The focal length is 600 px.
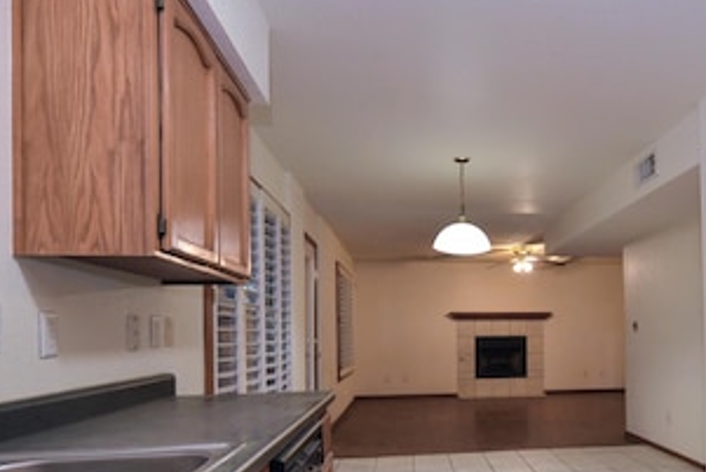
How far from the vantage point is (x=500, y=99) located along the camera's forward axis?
3.28 m

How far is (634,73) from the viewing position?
2.85 meters

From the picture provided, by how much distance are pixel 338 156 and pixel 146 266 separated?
259cm

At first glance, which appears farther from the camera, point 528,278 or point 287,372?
point 528,278

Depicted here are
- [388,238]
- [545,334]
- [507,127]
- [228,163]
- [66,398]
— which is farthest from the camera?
[545,334]

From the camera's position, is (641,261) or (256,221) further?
(641,261)

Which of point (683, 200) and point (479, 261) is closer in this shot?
point (683, 200)

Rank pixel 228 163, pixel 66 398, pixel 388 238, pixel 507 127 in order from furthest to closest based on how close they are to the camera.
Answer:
pixel 388 238, pixel 507 127, pixel 228 163, pixel 66 398

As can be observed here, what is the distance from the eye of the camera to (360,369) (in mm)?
10124

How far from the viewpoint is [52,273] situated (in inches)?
74.5

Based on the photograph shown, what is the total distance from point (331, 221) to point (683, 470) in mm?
4416

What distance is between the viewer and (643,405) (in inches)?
209

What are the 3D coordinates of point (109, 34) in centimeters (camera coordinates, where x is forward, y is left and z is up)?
(181, 57, 48)

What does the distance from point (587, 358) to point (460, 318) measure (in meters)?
2.39

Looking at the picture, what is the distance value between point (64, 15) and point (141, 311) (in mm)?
1028

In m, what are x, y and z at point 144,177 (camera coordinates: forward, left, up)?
(1.75, 0.49, 0.13)

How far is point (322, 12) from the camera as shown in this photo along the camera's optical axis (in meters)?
2.63

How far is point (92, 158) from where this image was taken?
1.77 metres

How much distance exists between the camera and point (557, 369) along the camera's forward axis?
982 cm

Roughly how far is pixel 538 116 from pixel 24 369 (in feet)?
9.13

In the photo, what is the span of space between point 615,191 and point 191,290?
3.28m

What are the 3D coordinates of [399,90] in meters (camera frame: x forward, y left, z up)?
(3.28, -0.29, 0.73)

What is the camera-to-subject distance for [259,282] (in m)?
4.16
